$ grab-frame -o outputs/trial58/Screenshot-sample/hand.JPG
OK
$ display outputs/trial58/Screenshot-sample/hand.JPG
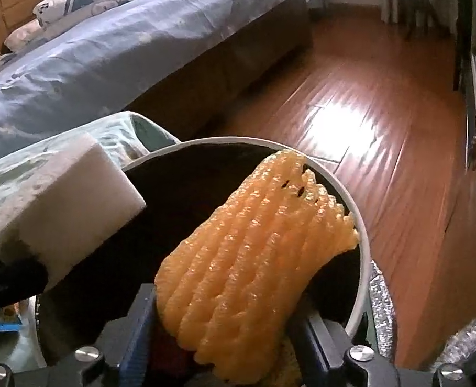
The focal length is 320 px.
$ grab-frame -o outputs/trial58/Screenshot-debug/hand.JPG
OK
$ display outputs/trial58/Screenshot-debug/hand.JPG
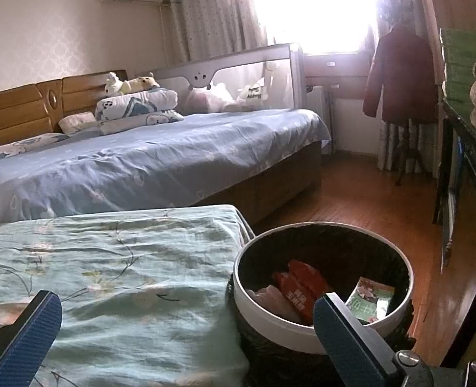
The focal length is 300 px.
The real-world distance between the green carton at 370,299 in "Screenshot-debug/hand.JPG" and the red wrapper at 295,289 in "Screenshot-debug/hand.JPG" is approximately 88 millimetres.
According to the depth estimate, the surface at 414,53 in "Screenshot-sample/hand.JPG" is 1466 millimetres from the camera.
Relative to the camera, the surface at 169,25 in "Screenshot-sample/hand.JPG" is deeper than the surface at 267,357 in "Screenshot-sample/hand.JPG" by 766 millimetres.
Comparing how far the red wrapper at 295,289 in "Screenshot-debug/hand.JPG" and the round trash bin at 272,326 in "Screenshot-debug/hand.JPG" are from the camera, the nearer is the round trash bin.
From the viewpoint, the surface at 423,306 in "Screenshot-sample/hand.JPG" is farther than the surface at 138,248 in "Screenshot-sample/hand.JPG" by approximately 342 millimetres.
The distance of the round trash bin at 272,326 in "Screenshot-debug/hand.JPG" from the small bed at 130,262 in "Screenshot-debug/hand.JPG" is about 230 millimetres.
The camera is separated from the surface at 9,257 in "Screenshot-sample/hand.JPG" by 113 millimetres.
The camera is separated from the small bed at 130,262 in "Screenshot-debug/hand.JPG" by 381 millimetres.
